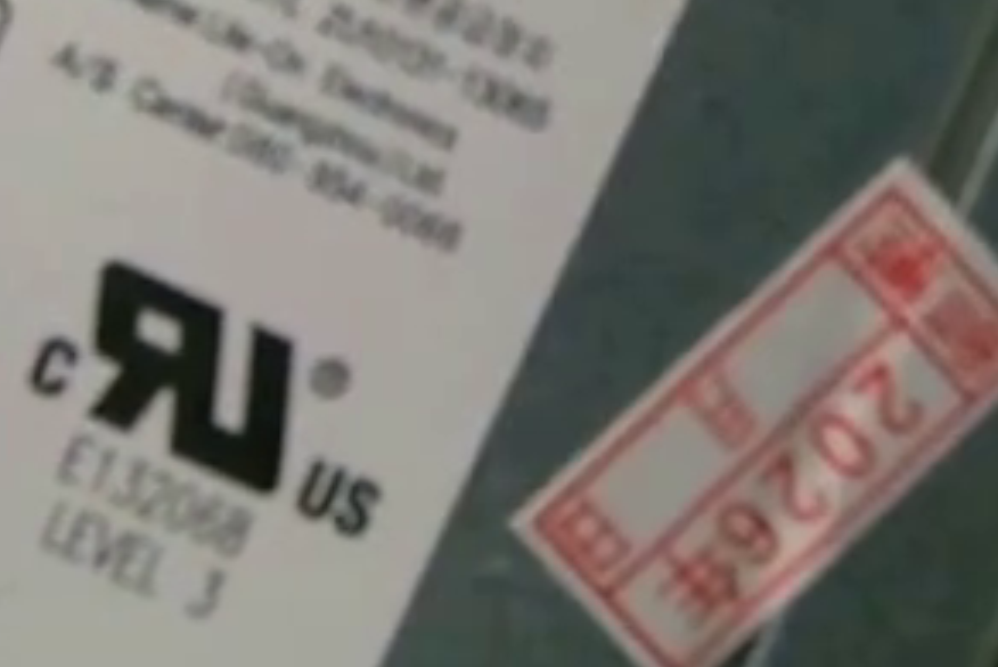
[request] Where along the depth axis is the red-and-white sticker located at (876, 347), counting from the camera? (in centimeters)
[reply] 3.8 centimeters
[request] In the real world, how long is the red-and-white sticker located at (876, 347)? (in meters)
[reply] 0.015 meters
